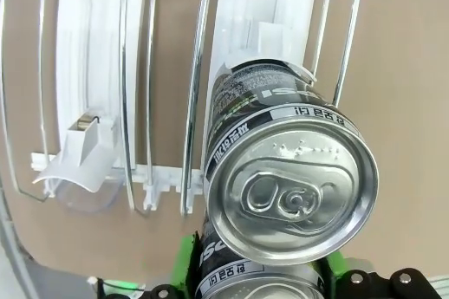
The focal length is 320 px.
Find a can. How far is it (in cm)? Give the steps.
Pixel: (291, 169)
Opposite edges: (205, 162), (374, 162)
Size in pixels = 374 − 205 = 169 px
Actual size ≈ 5.1 cm
Distance from the camera = focal length × actual size ÷ size in pixels = 320 × 5.1 ÷ 169 = 9.7 cm
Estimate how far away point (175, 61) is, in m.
0.214
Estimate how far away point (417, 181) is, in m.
0.277
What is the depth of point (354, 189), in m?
0.095
